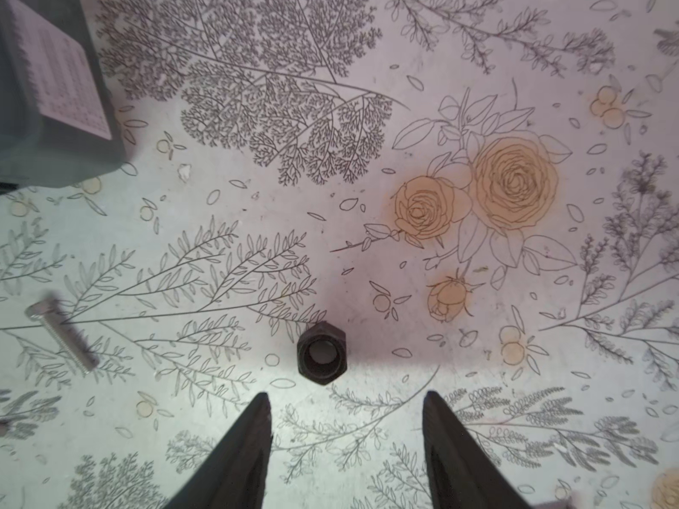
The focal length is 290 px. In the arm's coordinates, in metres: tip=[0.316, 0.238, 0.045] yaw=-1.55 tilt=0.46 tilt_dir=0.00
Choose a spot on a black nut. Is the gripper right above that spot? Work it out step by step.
Black nut: at (322, 342)
Going straight down, the gripper lands at: (347, 376)
Offset right in the image ≈ -0.012 m
Offset up in the image ≈ 0.012 m
Image right, in the arm's axes = (cos(yaw), sin(yaw)) = (cos(-1.55), sin(-1.55)) = (0.021, -1.000)
Image up, in the arm's axes = (-sin(yaw), cos(yaw)) = (1.000, 0.021)
Move = offset right · image right + offset up · image up = -0.012 · (0.021, -1.000) + 0.012 · (1.000, 0.021) = (0.012, 0.012) m
Goal = tip + move = (0.316, 0.238) + (0.012, 0.012) = (0.328, 0.250) m
Distance to move = √(0.012² + 0.012²) = 0.017 m
Lined up (within 0.02 m)? 0.017 < 0.02, so yes
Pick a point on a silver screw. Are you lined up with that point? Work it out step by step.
Silver screw: at (46, 318)
Going straight down, the gripper lands at: (347, 376)
Offset right in the image ≈ -0.137 m
Offset up in the image ≈ 0.020 m
Image right, in the arm's axes = (cos(yaw), sin(yaw)) = (cos(-1.55), sin(-1.55)) = (0.021, -1.000)
Image up, in the arm's axes = (-sin(yaw), cos(yaw)) = (1.000, 0.021)
Move = offset right · image right + offset up · image up = -0.137 · (0.021, -1.000) + 0.020 · (1.000, 0.021) = (0.017, 0.137) m
Goal = tip + move = (0.316, 0.238) + (0.017, 0.137) = (0.333, 0.375) m
Distance to move = √(0.017² + 0.137²) = 0.138 m
Lined up (within 0.02 m)? 0.138 ≥ 0.02, so no
